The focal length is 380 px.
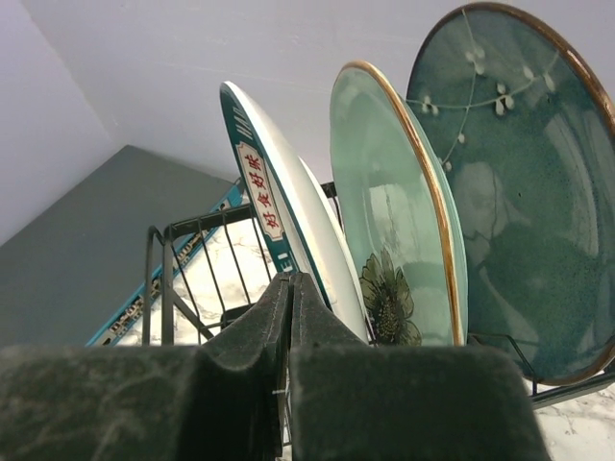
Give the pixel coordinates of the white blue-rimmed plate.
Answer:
[298,221]

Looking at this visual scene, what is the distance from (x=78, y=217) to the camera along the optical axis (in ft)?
2.117

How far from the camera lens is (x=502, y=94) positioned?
7.84 inches

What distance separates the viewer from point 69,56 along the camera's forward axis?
0.623 m

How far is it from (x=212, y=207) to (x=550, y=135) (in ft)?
1.708

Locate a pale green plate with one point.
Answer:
(395,221)

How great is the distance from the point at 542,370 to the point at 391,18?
0.319m

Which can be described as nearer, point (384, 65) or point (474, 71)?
point (474, 71)

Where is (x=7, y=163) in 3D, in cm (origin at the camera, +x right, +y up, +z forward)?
(-49.7, 11.4, 61.0)

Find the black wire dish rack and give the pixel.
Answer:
(162, 268)

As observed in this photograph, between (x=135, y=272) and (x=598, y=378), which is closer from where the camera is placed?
(x=598, y=378)

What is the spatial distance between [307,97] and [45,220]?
1.692 ft

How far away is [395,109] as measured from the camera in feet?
0.481

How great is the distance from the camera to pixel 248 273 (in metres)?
0.580

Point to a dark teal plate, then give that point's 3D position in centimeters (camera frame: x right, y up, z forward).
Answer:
(509,192), at (11.5, 2.4, 21.7)

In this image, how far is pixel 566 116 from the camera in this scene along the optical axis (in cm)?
15.3

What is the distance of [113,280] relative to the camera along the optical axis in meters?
0.549

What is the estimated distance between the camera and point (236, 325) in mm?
93

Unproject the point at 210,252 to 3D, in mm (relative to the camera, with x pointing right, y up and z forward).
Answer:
(-163, -31, 616)

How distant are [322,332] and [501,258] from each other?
186 mm
